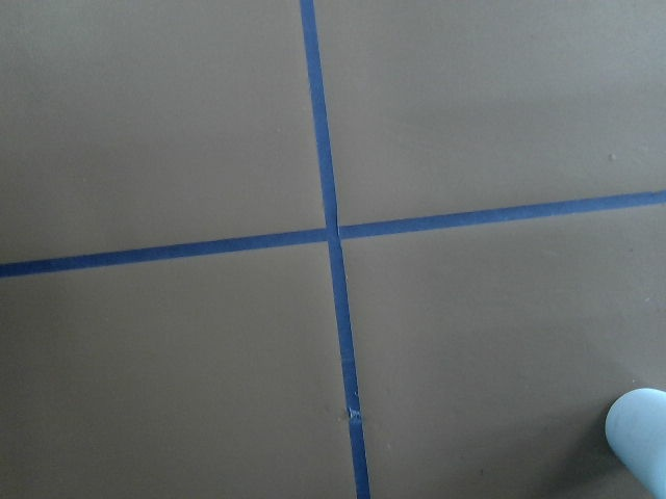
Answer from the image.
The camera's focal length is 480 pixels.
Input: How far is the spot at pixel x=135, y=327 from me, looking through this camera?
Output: about 13.8 inches
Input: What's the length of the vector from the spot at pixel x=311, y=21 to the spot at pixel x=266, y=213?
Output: about 5.6 inches
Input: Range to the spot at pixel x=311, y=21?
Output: about 13.7 inches
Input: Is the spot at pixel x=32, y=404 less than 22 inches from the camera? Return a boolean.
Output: true
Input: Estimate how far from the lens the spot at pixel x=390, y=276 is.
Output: about 13.8 inches
